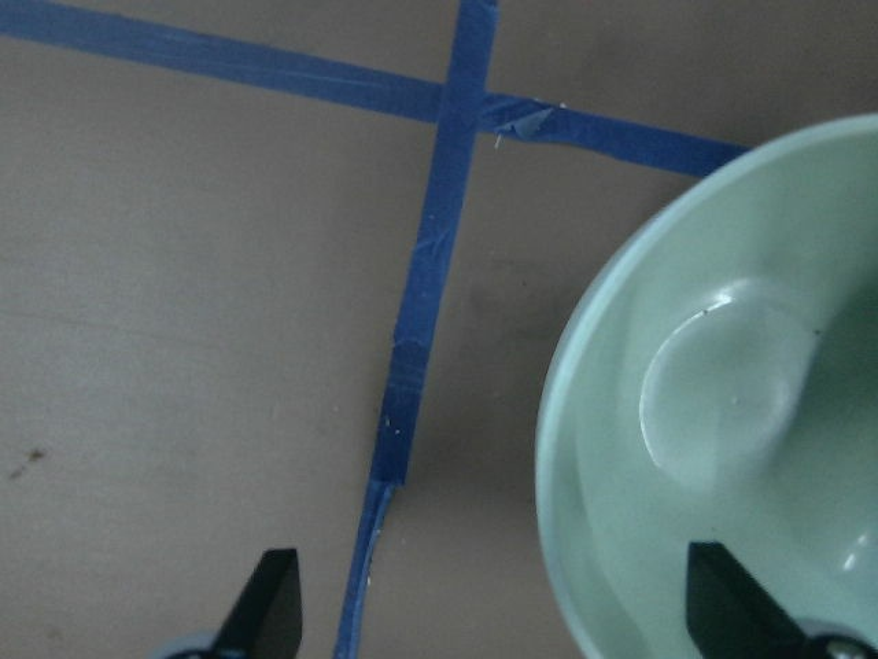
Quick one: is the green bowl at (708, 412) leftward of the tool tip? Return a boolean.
false

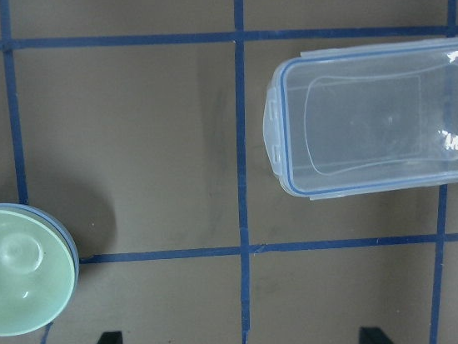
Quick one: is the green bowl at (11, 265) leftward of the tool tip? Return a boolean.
true

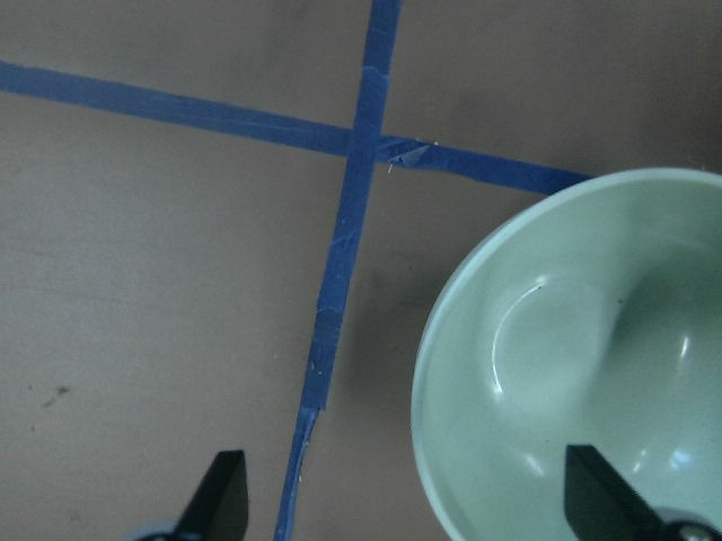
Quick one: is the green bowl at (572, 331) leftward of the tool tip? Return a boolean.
false

